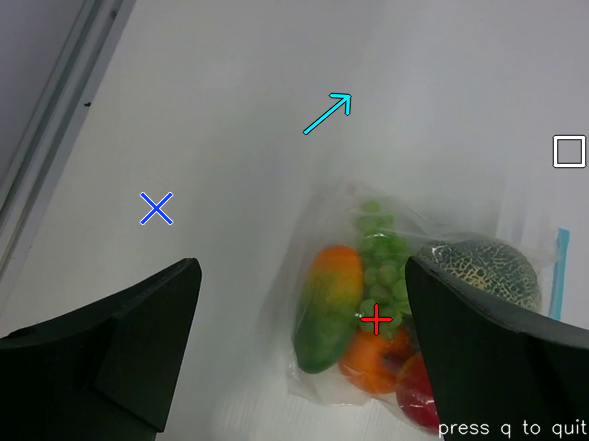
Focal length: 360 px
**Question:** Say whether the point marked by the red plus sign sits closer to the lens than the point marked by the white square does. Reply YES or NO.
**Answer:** YES.

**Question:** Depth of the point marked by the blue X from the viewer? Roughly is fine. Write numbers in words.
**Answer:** Thirty-eight centimetres.

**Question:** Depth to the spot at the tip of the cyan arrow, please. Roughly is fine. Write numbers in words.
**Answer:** Forty-two centimetres.

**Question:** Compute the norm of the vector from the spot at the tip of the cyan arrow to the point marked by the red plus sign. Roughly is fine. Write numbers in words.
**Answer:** Twenty-six centimetres.

